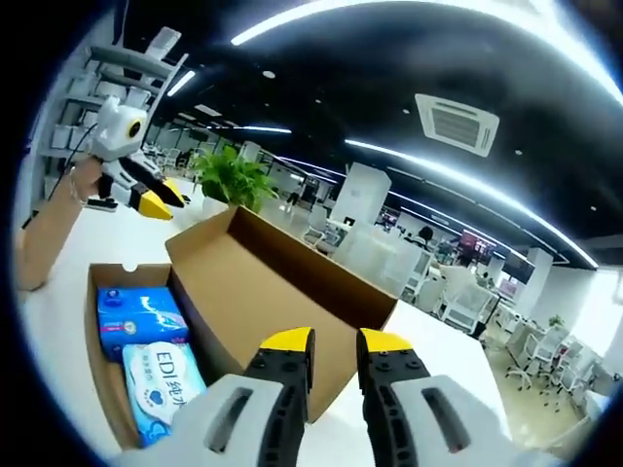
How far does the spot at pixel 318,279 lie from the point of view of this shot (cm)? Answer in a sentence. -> Along the camera's viewing axis, the spot at pixel 318,279 is 25.8 centimetres out.
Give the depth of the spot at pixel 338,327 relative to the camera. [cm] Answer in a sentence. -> The spot at pixel 338,327 sits 23.0 centimetres from the camera.
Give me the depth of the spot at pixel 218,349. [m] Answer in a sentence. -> The estimated depth of the spot at pixel 218,349 from the camera is 0.171 metres.
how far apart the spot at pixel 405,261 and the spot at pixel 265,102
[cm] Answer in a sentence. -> The estimated distance from the spot at pixel 265,102 to the spot at pixel 405,261 is 419.9 centimetres.
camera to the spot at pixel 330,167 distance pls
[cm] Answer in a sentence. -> In this image, the depth of the spot at pixel 330,167 is roughly 511.9 centimetres.
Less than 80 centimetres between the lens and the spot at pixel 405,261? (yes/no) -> No.
